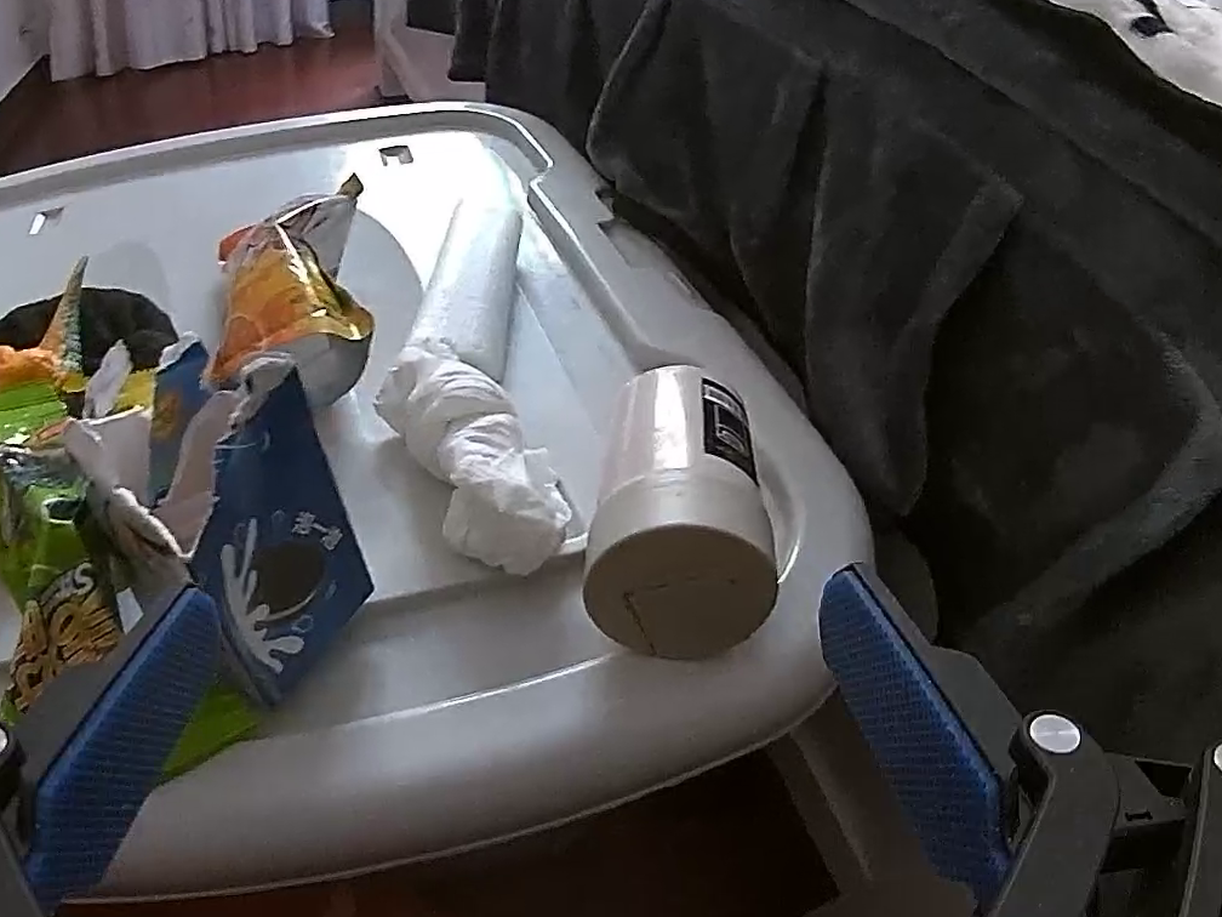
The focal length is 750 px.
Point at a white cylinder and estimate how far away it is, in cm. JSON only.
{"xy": [678, 507], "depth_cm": 17.2}
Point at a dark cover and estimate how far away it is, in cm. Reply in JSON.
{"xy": [997, 215], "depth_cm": 20.4}
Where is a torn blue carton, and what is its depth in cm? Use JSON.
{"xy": [278, 541], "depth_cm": 16.3}
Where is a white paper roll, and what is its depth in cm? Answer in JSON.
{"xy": [470, 372], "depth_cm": 24.1}
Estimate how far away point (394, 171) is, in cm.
43.6
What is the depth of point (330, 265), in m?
0.328
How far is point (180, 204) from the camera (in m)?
0.405
